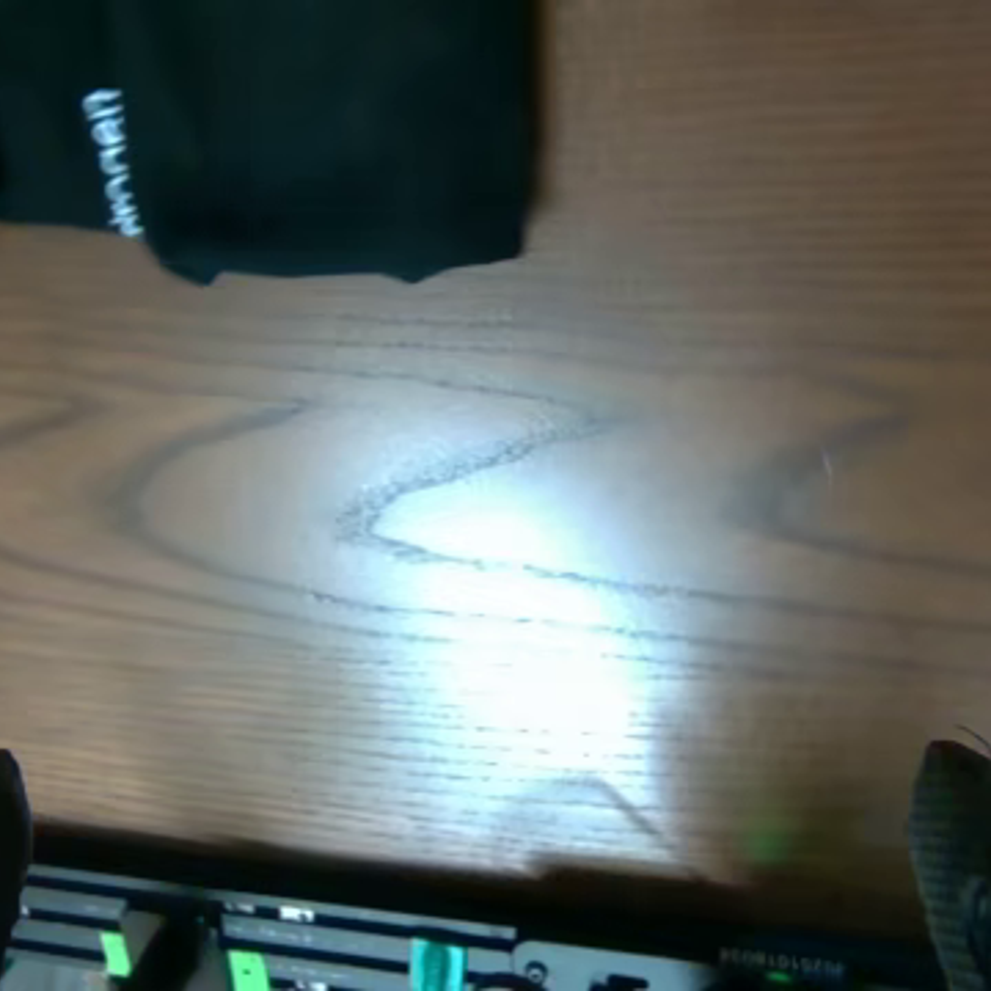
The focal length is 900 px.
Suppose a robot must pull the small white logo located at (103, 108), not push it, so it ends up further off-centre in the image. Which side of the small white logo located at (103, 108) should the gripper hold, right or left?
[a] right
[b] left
[b]
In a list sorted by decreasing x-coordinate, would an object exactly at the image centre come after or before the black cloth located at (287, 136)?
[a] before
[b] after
[a]
